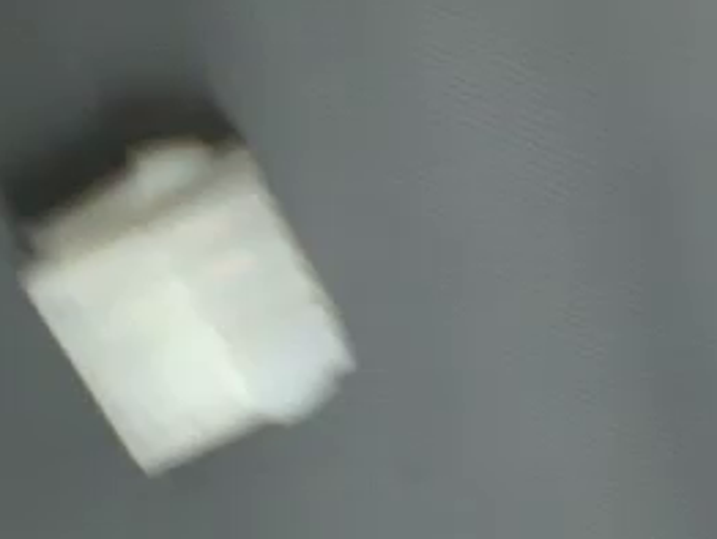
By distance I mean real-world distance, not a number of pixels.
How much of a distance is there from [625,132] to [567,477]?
0.04m

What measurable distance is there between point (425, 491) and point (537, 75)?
0.172 feet

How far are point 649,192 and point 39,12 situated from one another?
6.8cm

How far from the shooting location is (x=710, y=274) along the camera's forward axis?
187 mm

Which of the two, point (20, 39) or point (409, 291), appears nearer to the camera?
point (20, 39)

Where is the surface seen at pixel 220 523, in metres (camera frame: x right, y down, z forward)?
(-0.016, 0.029, 0.192)

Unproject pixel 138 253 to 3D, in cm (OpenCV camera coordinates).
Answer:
(-2.1, -0.1, 15.9)

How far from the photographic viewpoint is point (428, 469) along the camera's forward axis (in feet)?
0.64

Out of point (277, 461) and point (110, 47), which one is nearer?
point (110, 47)

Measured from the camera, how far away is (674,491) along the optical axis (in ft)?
0.66

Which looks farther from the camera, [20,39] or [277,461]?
[277,461]

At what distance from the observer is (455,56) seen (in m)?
0.17

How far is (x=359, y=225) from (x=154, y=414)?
0.096 ft

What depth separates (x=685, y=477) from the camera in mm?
201

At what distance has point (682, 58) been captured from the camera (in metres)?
0.17

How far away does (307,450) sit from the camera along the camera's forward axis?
189 millimetres

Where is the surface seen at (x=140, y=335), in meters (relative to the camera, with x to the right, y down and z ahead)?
(-0.021, 0.007, 0.164)

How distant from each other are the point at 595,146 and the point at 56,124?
0.184 ft

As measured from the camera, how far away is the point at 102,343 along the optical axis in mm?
164

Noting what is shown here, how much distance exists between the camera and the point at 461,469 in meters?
0.20

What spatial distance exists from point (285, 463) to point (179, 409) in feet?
0.08
